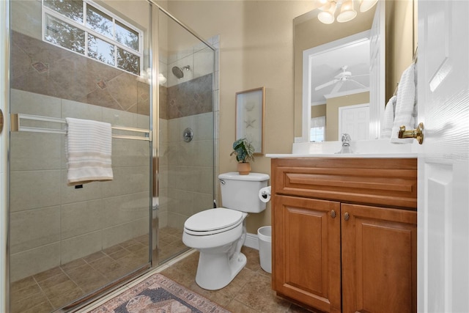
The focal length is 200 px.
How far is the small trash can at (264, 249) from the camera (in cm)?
149.9
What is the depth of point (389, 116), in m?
1.13
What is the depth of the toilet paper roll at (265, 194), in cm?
152.8
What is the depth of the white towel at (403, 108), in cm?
94.9
